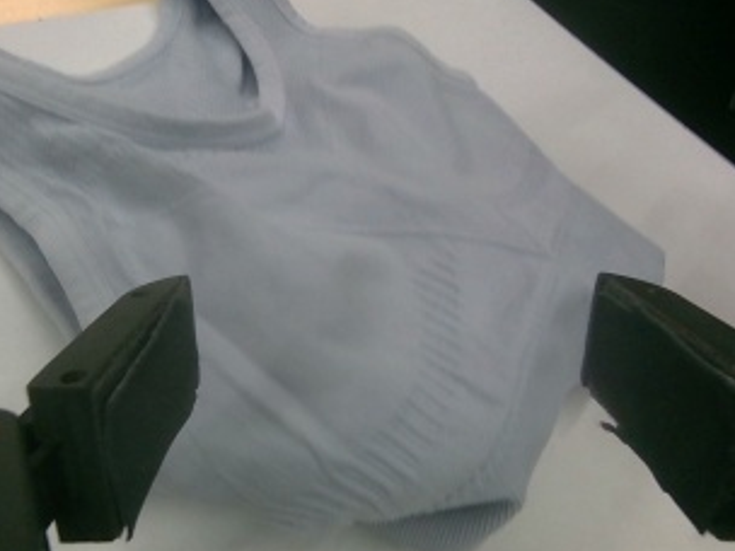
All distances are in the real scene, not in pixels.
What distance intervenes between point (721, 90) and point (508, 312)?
0.464m

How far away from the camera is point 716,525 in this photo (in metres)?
0.074

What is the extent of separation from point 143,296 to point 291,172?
0.583ft

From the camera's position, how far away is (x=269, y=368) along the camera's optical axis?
0.511ft

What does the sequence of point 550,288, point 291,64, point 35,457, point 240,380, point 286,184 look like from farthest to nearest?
point 291,64
point 286,184
point 550,288
point 240,380
point 35,457

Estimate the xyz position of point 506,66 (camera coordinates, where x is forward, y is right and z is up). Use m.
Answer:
(0.409, 0.106, 0.161)

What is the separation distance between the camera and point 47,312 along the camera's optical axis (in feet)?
0.623

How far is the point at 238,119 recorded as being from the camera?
257mm

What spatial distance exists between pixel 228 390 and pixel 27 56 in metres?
0.216

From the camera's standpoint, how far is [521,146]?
1.024 feet

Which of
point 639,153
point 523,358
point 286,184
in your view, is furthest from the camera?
point 639,153

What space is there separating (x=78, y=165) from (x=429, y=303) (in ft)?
0.488

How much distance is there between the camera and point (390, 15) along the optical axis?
390 mm

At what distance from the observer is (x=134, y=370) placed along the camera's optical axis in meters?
0.068

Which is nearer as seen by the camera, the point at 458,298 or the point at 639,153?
the point at 458,298

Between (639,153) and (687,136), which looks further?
(687,136)

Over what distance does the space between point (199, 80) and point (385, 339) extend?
19.8 cm

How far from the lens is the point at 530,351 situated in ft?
0.597

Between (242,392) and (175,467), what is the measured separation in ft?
0.090

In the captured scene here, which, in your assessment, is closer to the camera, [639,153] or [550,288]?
[550,288]

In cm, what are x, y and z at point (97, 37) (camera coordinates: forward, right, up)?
(27.4, -14.6, 12.9)

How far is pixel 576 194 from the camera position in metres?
0.295

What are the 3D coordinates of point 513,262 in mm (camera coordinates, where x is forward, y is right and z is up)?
(207, 56, 5)
